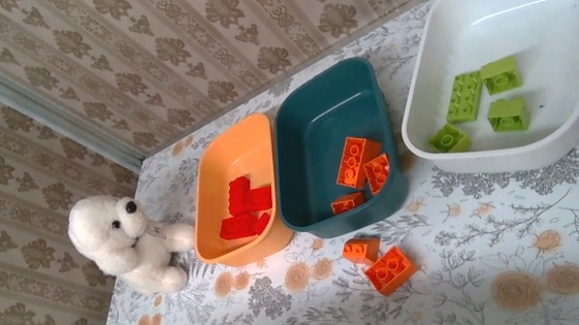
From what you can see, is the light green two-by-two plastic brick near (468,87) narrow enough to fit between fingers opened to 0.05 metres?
Yes
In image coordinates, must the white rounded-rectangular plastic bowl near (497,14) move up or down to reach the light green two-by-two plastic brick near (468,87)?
Down
